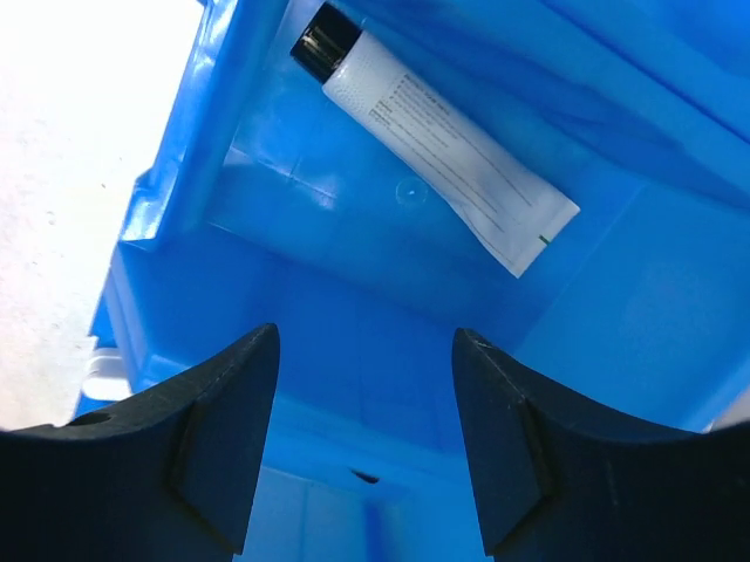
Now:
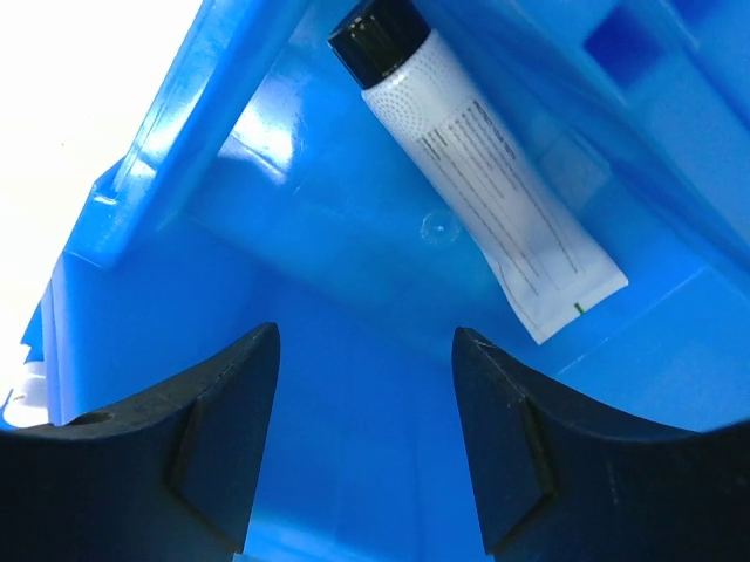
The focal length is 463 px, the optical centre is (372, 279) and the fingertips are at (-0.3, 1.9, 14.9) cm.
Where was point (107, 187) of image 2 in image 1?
[145, 183]
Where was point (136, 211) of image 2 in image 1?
[167, 205]
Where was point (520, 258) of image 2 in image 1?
[477, 198]
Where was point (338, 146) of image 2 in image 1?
[316, 139]
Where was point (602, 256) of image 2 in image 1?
[549, 188]
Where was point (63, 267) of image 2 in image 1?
[120, 254]
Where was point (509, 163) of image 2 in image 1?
[444, 118]
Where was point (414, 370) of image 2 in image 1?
[415, 323]
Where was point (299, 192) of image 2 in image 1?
[293, 184]
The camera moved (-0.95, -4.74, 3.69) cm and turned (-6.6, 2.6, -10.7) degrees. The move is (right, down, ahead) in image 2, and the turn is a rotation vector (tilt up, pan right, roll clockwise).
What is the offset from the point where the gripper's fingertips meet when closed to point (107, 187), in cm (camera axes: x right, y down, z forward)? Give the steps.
Match in image 1: (145, 183)
Lens distortion: small
With the camera's turn undone = (145, 183) rotated by (6.6, -2.6, 10.7) degrees = (138, 77)
Disparity in y = 77 − 187 = -110 px
Pixels from centre = 77 − 279 = -202 px
Depth = (focal length × move down − pixels from centre × move ahead) / disparity = (463 × (-4.74) − (-202) × 3.69) / (-110) = (-2194.62 − (-745.38)) / (-110) = -1449.24 / (-110) = 13.2 cm
Right of the camera = (x − centre x) × depth / focal length = (107 − 372) × 13.2 / 463 = -7.6 cm
Down from the camera = (y − centre y) × depth / focal length = (187 − 279) × 13.2 / 463 = -2.6 cm
Offset = (right, down, depth) − fingertips = (-7.6, -2.6, 13.2) − (-0.3, 1.9, 14.9) = (-7.3, -4.5, -1.7) cm
Between the fingers? no
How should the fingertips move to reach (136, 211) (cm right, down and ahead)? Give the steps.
Match in image 1: (167, 205)
Lens distortion: small
With the camera's turn undone = (167, 205) rotated by (6.6, -2.6, 10.7) degrees = (158, 106)
Disparity in y = 106 − 211 = -105 px
Pixels from centre = 106 − 279 = -173 px
Depth = (focal length × move down − pixels from centre × move ahead) / disparity = (463 × (-4.74) − (-173) × 3.69) / (-105) = (-2194.62 − (-638.37)) / (-105) = -1556.25 / (-105) = 14.8 cm
Right of the camera = (x − centre x) × depth / focal length = (136 − 372) × 14.8 / 463 = -7.5 cm
Down from the camera = (y − centre y) × depth / focal length = (211 − 279) × 14.8 / 463 = -2.2 cm
Offset = (right, down, depth) − fingertips = (-7.5, -2.2, 14.8) − (-0.3, 1.9, 14.9) = (-7.2, -4.1, -0.1) cm
Between the fingers? no
